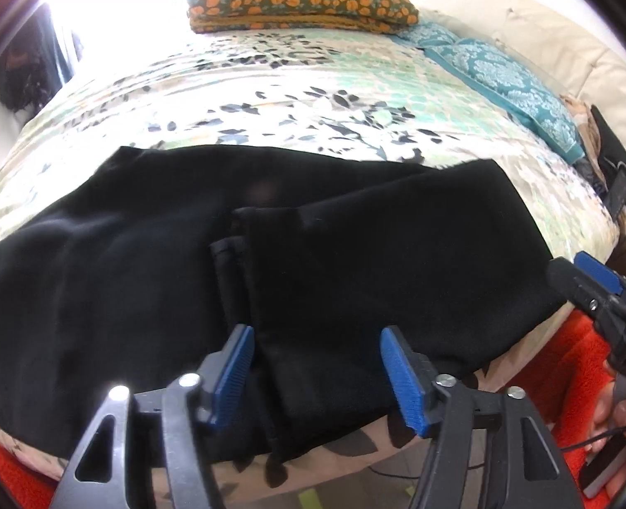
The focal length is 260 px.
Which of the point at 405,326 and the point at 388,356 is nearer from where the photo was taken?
the point at 388,356

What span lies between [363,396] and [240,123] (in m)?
0.294

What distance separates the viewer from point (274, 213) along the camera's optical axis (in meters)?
0.148

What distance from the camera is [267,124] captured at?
267mm

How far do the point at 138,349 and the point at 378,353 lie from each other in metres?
0.139

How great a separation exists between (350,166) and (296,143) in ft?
0.257

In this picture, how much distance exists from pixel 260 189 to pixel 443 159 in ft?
0.734

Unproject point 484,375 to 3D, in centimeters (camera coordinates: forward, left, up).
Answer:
(14.5, -12.9, -9.0)

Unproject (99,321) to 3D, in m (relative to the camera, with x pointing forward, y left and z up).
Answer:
(0.118, 0.138, -0.041)

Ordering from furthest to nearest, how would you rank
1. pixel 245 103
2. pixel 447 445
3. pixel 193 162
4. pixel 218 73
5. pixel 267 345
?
pixel 218 73, pixel 245 103, pixel 193 162, pixel 267 345, pixel 447 445

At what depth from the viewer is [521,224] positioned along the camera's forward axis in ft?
0.579

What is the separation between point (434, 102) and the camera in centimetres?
39.5

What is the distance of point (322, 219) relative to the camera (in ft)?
0.510

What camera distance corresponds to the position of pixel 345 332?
0.132 m

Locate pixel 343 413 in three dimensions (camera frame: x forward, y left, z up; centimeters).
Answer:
(10.5, -1.4, -7.6)

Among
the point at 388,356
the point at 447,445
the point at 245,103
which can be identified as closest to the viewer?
the point at 447,445

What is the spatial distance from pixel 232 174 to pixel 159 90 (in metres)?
0.335

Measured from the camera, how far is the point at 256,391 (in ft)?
0.368

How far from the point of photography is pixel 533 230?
176 millimetres

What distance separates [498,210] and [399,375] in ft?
0.598

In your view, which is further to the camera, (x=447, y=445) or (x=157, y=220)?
(x=157, y=220)

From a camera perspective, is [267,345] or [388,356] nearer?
[388,356]

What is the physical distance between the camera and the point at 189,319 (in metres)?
0.133
